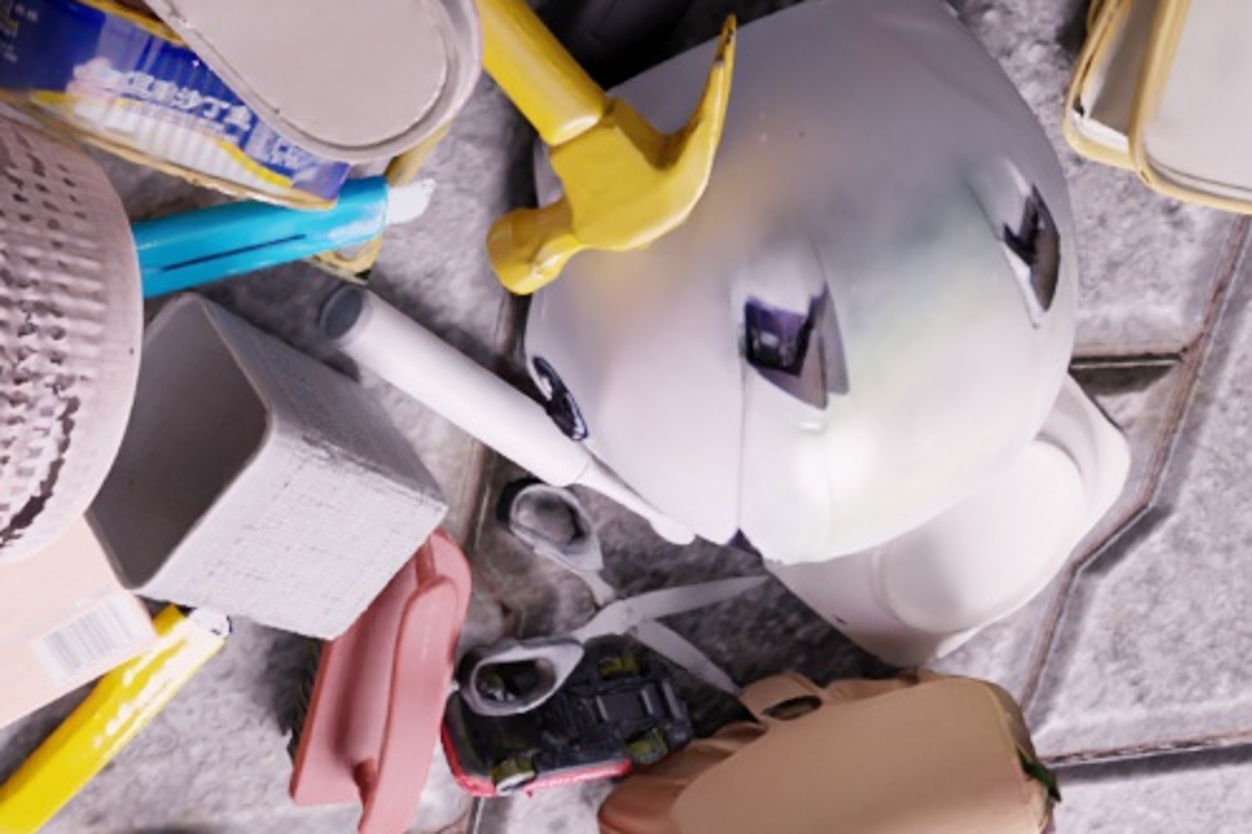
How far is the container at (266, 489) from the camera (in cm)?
89.5
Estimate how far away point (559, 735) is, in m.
1.022
